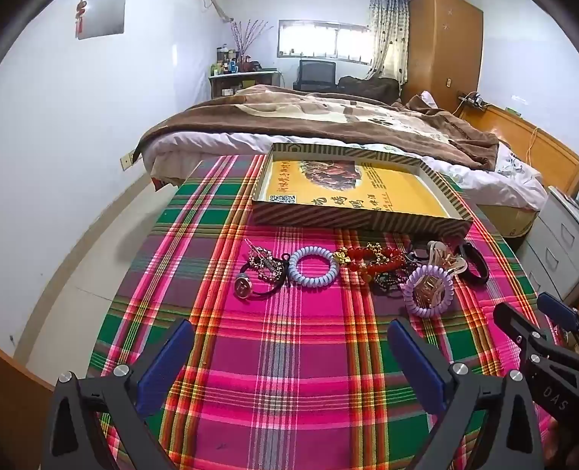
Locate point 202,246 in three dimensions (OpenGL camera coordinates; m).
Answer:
(-0.104, -0.013, -0.265)

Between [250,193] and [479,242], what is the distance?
0.383 m

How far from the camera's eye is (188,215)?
12.40 inches

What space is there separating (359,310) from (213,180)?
0.323m

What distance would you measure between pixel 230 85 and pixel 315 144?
2500 millimetres

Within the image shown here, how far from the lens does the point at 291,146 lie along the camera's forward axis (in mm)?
451

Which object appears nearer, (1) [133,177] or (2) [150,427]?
(2) [150,427]

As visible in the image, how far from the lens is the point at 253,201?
0.907ft

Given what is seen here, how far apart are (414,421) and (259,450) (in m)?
0.120

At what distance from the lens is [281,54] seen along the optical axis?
2.209m

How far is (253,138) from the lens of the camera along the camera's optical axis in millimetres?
715

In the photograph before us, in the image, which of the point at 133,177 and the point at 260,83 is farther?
the point at 260,83

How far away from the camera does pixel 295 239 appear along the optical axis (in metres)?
0.279

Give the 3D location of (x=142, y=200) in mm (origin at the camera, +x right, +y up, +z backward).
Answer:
(-957, 240, -1297)

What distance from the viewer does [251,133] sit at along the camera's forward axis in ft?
2.463

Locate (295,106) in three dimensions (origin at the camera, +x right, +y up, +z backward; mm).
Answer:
(27, 636, -1024)

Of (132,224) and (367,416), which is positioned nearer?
(367,416)

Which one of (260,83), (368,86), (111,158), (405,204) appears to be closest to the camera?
(405,204)

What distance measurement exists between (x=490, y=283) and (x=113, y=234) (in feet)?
4.980

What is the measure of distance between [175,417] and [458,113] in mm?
2582

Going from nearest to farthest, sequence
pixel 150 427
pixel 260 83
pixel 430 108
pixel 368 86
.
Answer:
pixel 150 427 < pixel 430 108 < pixel 368 86 < pixel 260 83

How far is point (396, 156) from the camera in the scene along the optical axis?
0.446 m

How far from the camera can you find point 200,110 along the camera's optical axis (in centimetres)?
81.3
